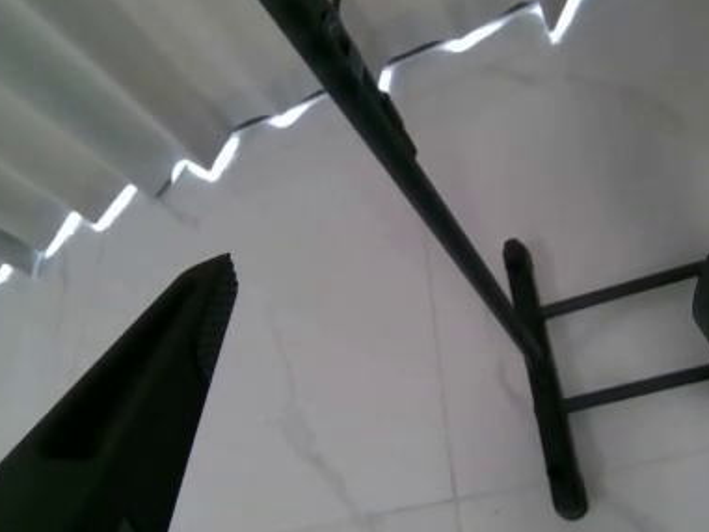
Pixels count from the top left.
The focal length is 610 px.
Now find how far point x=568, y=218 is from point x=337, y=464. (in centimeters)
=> Between point x=337, y=464 and point x=568, y=218, the distance is 51.9 centimeters.
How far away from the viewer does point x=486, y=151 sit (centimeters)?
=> From the viewpoint of this photo, point x=486, y=151 is 107.0 centimeters away.
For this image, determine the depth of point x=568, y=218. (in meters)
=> Point x=568, y=218 lies at roughly 0.925 meters from the camera.
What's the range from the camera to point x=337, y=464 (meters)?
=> The range from the camera to point x=337, y=464 is 0.910 meters.
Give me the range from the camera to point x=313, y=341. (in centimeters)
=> Point x=313, y=341 lies at roughly 104.9 centimeters from the camera.
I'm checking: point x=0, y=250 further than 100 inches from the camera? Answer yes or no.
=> No
